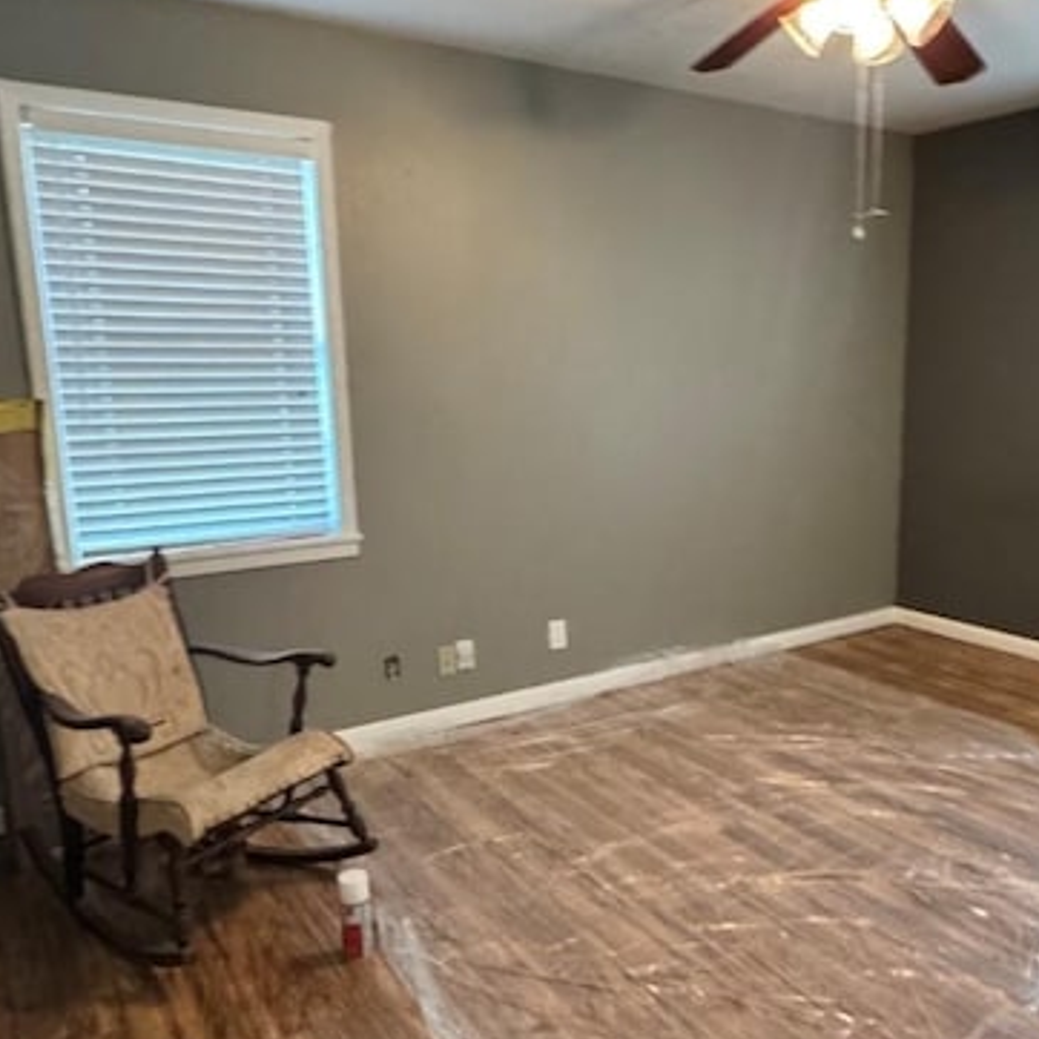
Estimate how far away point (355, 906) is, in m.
2.43
